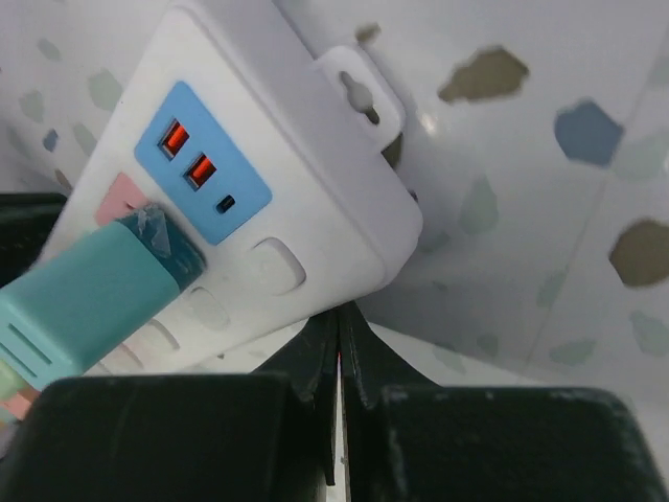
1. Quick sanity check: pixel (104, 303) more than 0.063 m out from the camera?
yes
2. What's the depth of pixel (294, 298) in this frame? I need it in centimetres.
11.6 cm
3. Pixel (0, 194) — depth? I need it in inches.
6.9 in
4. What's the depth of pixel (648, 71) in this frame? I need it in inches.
3.1 in
